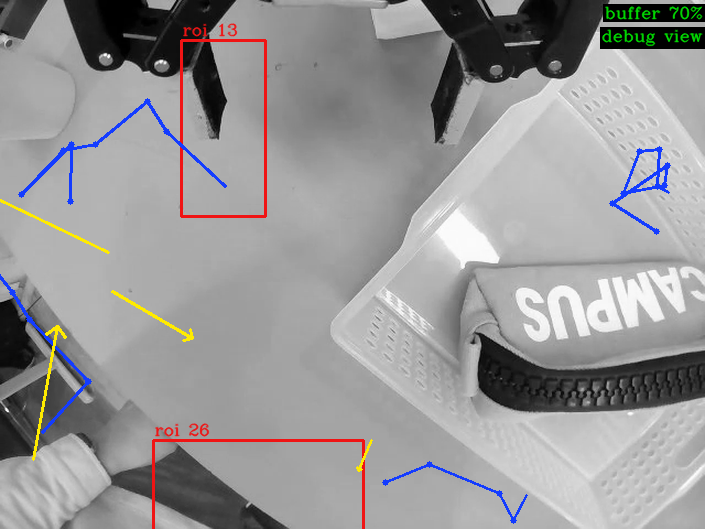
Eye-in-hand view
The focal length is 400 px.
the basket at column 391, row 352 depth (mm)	214
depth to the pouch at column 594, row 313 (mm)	200
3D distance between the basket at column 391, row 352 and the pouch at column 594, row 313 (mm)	121
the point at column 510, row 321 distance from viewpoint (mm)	204
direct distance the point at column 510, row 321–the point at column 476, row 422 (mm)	65
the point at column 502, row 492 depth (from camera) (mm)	284
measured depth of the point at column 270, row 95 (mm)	253
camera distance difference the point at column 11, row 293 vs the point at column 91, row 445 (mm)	821
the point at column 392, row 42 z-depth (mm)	238
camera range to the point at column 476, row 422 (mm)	214
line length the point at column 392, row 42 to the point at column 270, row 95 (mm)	90
